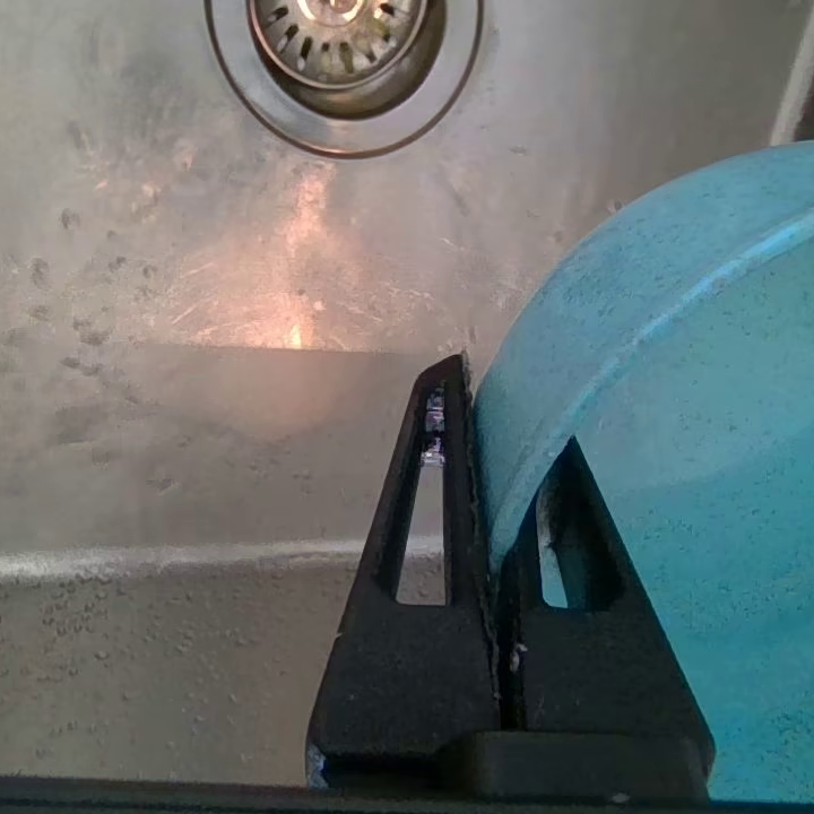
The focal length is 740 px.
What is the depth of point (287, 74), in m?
0.302
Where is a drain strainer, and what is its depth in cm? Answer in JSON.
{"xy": [346, 69], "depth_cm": 30.8}
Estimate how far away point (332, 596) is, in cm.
35.9
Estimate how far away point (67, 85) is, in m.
0.282
